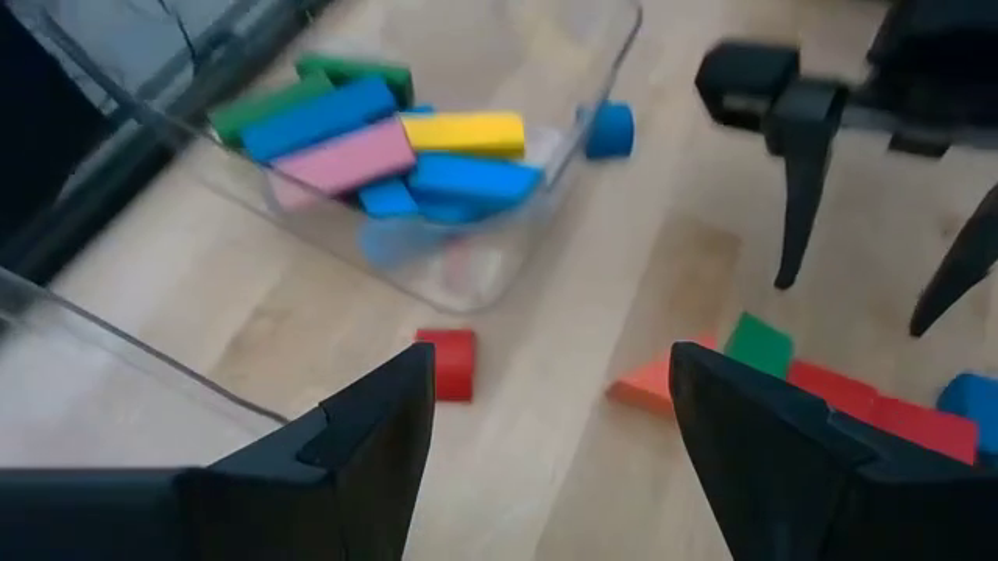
Operator: In the camera image, which side of the blue block at x=359, y=103 is the hand on: right or left?
Robot: Right
Operator: Which vertical direction, in this photo, should the gripper move to close the distance between itself and the small green block at x=345, y=69?
Robot: Up
Operator: Looking at the image, are the gripper's fingertips to the left or to the right of the small green block at x=345, y=69?
Robot: Right
Operator: Moving the gripper 0.54 metres ahead, are its fingertips left short of the small green block at x=345, y=69?
Robot: No
